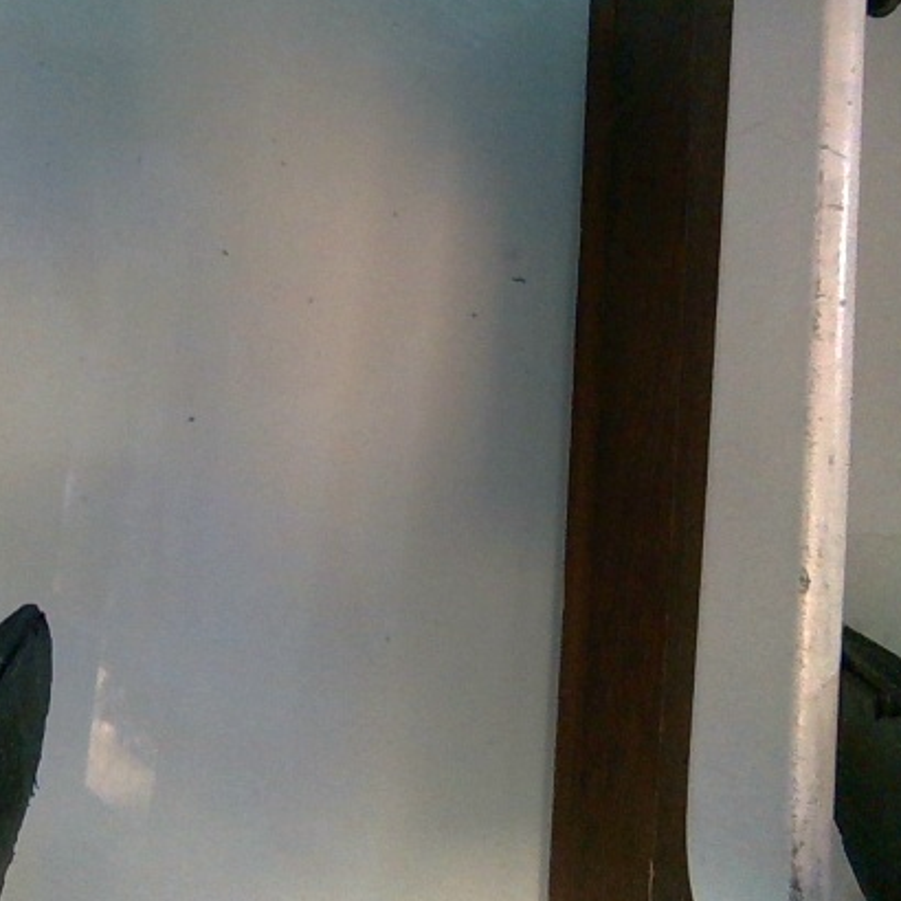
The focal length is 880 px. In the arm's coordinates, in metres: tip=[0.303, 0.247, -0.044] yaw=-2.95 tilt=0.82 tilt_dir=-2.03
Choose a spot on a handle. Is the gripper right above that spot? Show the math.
Handle: at (774, 451)
Going straight down, the gripper lands at: (62, 569)
Error right in the picture ≈ 0.020 m
Error up in the picture ≈ 0.020 m
Picture right, in the arm's axes = (cos(yaw), sin(yaw)) = (cos(-2.95), sin(-2.95)) = (-0.982, -0.190)
Picture up, in the arm's axes = (-sin(yaw), cos(yaw)) = (0.190, -0.982)
Move = error right × picture right + error up × picture up = 0.020 × (-0.982, -0.190) + 0.020 × (0.190, -0.982) = (-0.016, -0.023) m
Goal = tip + move = (0.303, 0.247) + (-0.016, -0.023) = (0.287, 0.224) m
Distance to move = √((-0.016)² + (-0.023)²) = 0.028 m
Lined up (within 0.02 m)? 0.028 ≥ 0.02, so no
